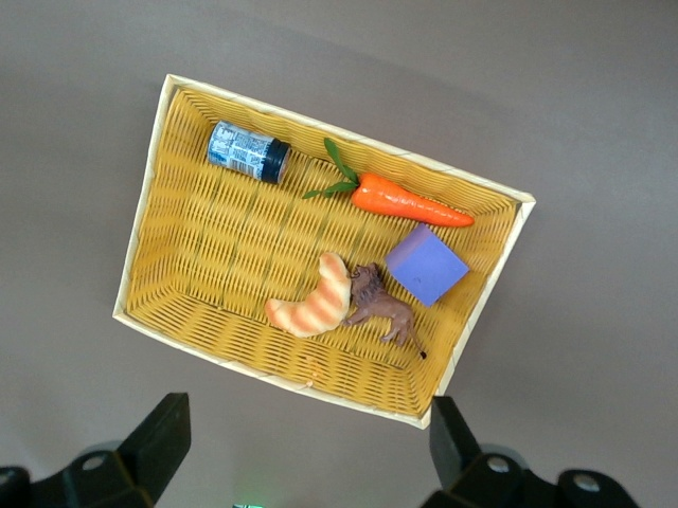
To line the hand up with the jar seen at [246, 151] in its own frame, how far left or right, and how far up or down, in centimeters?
Left 8.5 centimeters; up 13.6 centimeters.

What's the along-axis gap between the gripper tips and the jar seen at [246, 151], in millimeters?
About 279 millimeters.

